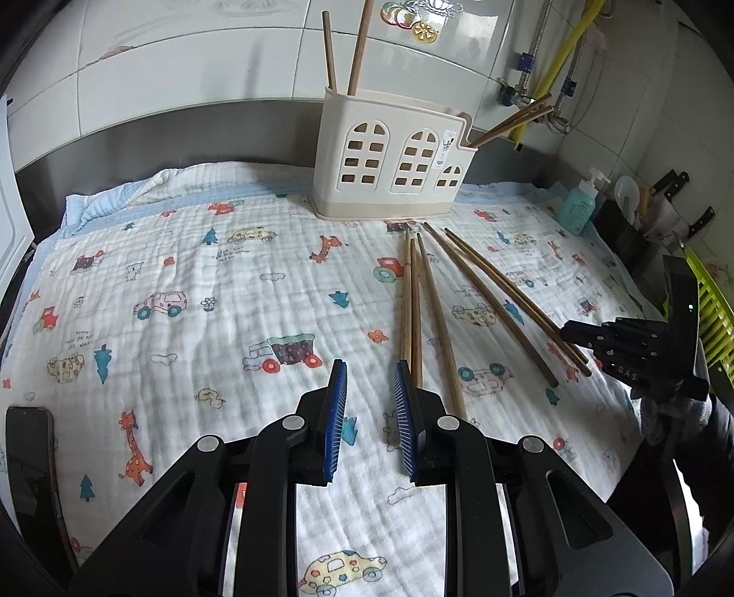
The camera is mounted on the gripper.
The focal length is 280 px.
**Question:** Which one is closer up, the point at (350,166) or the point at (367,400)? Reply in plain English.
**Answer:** Closer: the point at (367,400)

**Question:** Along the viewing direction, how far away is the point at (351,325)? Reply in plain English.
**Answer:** Looks like 0.218 metres.

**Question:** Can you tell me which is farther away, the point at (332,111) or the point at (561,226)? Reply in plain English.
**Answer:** The point at (561,226) is farther.

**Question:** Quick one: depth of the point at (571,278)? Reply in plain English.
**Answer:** Estimated at 0.352 metres.

